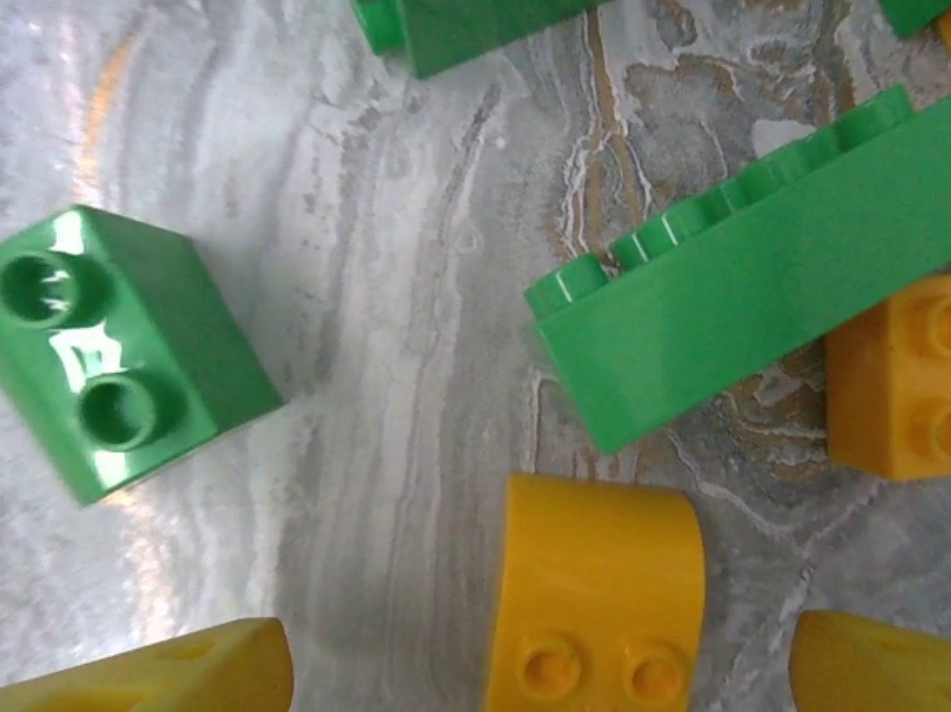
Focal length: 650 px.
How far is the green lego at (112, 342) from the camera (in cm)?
7.4
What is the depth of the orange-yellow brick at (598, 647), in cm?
10.0
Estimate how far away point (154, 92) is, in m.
0.100
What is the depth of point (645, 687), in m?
0.098
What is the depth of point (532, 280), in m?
0.110
